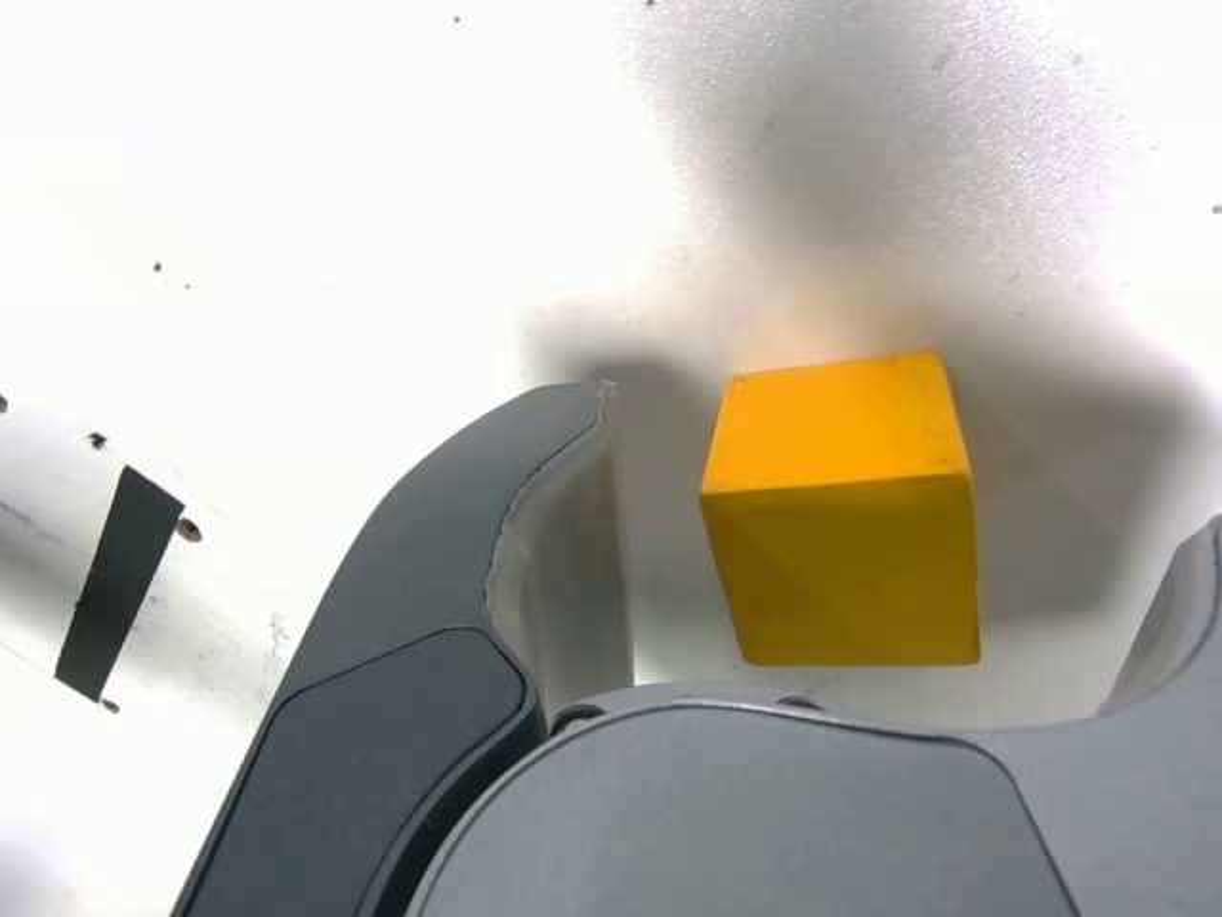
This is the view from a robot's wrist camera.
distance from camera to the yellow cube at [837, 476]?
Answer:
11.3 cm
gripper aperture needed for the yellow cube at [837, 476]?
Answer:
4.0 cm
